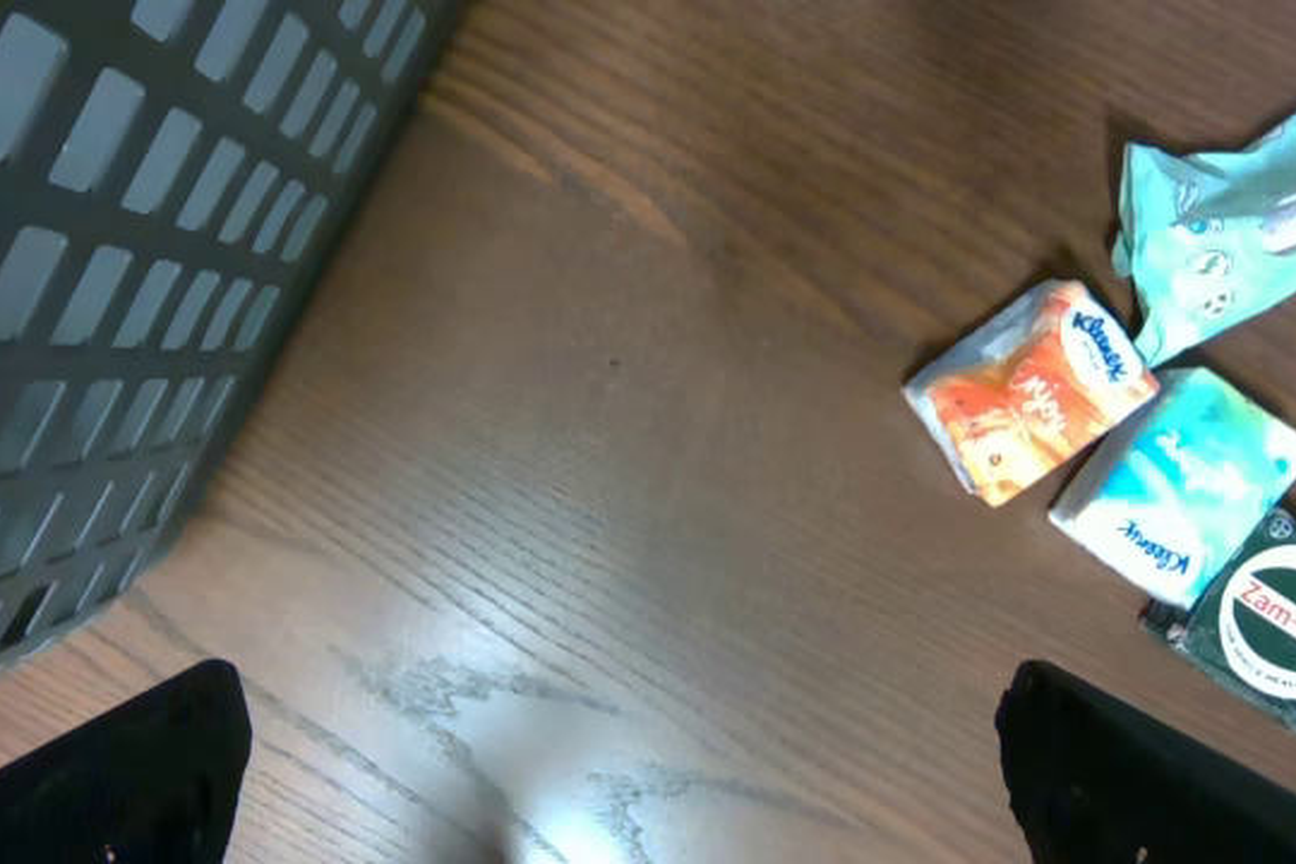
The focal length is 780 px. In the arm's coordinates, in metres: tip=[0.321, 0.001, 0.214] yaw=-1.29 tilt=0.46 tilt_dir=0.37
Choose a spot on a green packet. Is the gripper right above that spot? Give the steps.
Green packet: at (1278, 637)
Going straight down, the gripper lands at: (637, 516)
Offset right in the image: about 0.232 m
Offset up in the image: about -0.038 m
Image right, in the arm's axes = (cos(yaw), sin(yaw)) = (cos(-1.29), sin(-1.29)) = (0.277, -0.961)
Image up, in the arm's axes = (-sin(yaw), cos(yaw)) = (0.961, 0.277)
Move = offset right * image right + offset up * image up = 0.232 * (0.277, -0.961) + (-0.038) * (0.961, 0.277) = (0.028, -0.233) m
Goal = tip + move = (0.321, 0.001) + (0.028, -0.233) = (0.349, -0.232) m
Distance to move = sqrt(0.028^2 + (-0.233)^2) = 0.235 m
Lined up (within 0.02 m)? 0.235 >= 0.02, so no
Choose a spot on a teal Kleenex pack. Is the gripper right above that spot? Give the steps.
Teal Kleenex pack: at (1182, 481)
Going straight down, the gripper lands at: (637, 516)
Offset right in the image: about 0.194 m
Offset up in the image: about 0.018 m
Image right, in the arm's axes = (cos(yaw), sin(yaw)) = (cos(-1.29), sin(-1.29)) = (0.277, -0.961)
Image up, in the arm's axes = (-sin(yaw), cos(yaw)) = (0.961, 0.277)
Move = offset right * image right + offset up * image up = 0.194 * (0.277, -0.961) + 0.018 * (0.961, 0.277) = (0.071, -0.181) m
Goal = tip + move = (0.321, 0.001) + (0.071, -0.181) = (0.392, -0.180) m
Distance to move = sqrt(0.071^2 + (-0.181)^2) = 0.194 m
Lined up (within 0.02 m)? 0.194 >= 0.02, so no
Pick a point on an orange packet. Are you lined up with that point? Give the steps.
Orange packet: at (1045, 380)
Going straight down, the gripper lands at: (637, 516)
Offset right in the image: about 0.143 m
Offset up in the image: about 0.053 m
Image right, in the arm's axes = (cos(yaw), sin(yaw)) = (cos(-1.29), sin(-1.29)) = (0.277, -0.961)
Image up, in the arm's axes = (-sin(yaw), cos(yaw)) = (0.961, 0.277)
Move = offset right * image right + offset up * image up = 0.143 * (0.277, -0.961) + 0.053 * (0.961, 0.277) = (0.091, -0.123) m
Goal = tip + move = (0.321, 0.001) + (0.091, -0.123) = (0.412, -0.122) m
Distance to move = sqrt(0.091^2 + (-0.123)^2) = 0.153 m
Lined up (within 0.02 m)? 0.153 >= 0.02, so no
